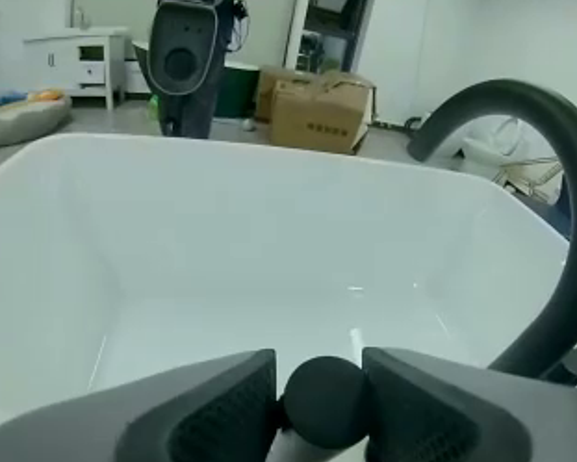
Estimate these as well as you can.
> between the surface at (281, 25) and the surface at (455, 245) which is further from camera
Reply in plain English.
The surface at (281, 25), I'd say.
> Distance of the surface at (253, 28) from the lens, in cm? Reply in plain English.
The camera is 277.1 cm from the surface at (253, 28).
> I want to know how far the surface at (264, 292) is from the camera. Give it in cm. Reply in plain English.
Around 95.1 cm.
> Estimate depth: the surface at (162, 312). Give it in cm. Reply in plain English.
I'd say 82.1 cm.
> i need the depth for the surface at (188, 154)
Give it in cm. Reply in plain English.
Estimated at 72.7 cm.
> From where this photo was taken, how far away is the surface at (371, 36), in cm? Reply in plain English.
Around 286.9 cm.
> What is the distance between the surface at (455, 245) and the surface at (162, 312), measured point to point, in cm? Reply in plain English.
Roughly 109.2 cm.
